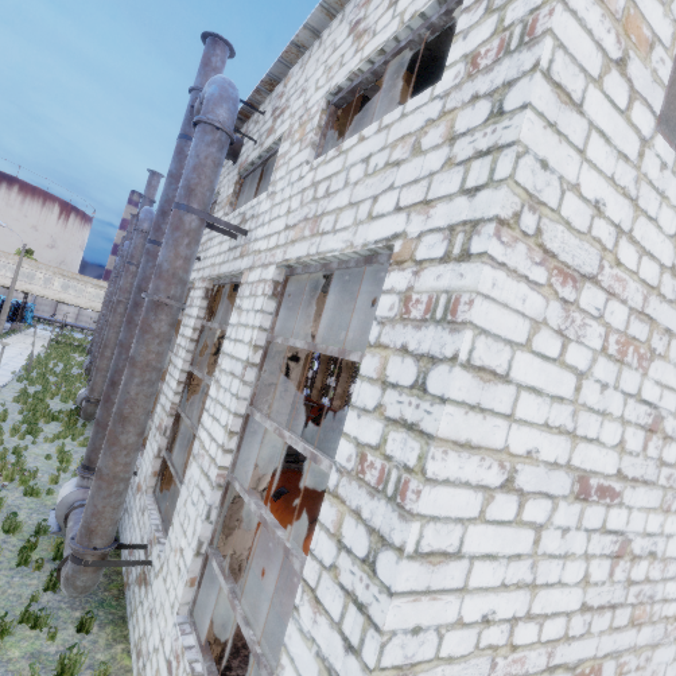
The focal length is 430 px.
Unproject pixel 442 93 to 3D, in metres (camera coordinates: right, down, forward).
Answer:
(0.91, -2.08, 3.78)

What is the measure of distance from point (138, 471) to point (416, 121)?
1090cm

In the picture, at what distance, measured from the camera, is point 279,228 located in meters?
6.65

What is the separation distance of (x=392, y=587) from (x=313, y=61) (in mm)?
7897

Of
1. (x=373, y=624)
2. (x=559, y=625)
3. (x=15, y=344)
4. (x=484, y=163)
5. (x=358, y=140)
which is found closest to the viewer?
(x=373, y=624)

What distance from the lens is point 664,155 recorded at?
145 inches

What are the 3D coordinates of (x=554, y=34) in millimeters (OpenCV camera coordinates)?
(1440, -1999, 2908)

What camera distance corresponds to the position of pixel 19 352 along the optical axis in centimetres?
3648

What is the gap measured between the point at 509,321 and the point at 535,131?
49.9 inches

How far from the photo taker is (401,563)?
8.65ft

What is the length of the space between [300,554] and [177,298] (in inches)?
206

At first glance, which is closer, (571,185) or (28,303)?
(571,185)

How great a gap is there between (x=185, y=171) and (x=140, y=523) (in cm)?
732

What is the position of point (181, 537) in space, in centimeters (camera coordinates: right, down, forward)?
(-243, 315, 670)

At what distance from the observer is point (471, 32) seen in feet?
12.0

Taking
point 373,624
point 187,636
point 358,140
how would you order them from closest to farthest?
point 373,624 < point 358,140 < point 187,636

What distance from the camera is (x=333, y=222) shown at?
16.4 ft

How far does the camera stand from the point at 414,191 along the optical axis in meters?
3.73

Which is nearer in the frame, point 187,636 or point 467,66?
point 467,66

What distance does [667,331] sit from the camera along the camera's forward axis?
4.00 m

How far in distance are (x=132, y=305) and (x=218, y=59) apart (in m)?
6.64

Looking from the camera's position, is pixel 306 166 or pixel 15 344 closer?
pixel 306 166

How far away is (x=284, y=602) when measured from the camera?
860cm
